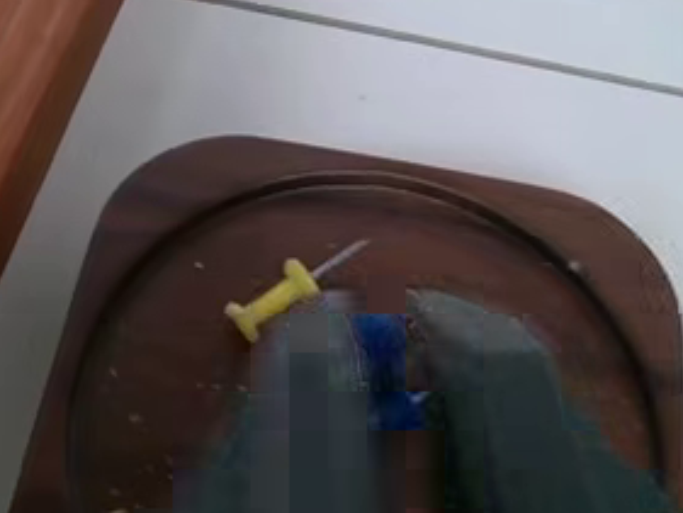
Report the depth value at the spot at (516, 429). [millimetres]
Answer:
It's roughly 71 mm from the lens.
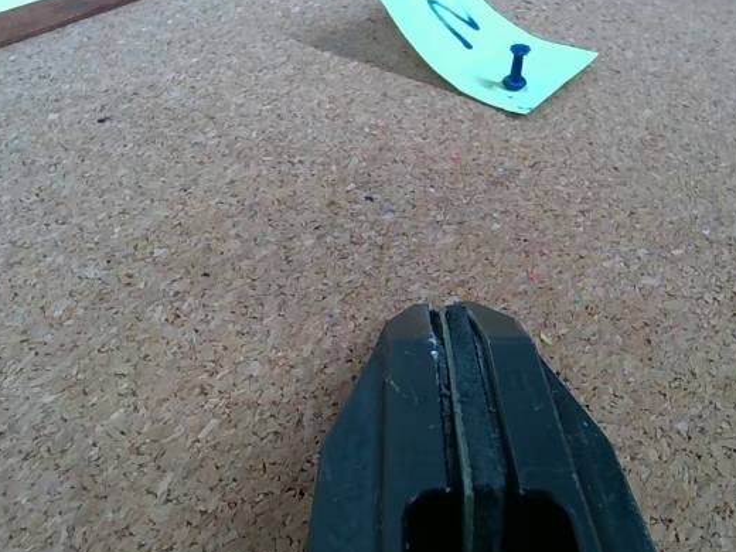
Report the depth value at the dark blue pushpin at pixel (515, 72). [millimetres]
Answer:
It's roughly 171 mm from the lens.
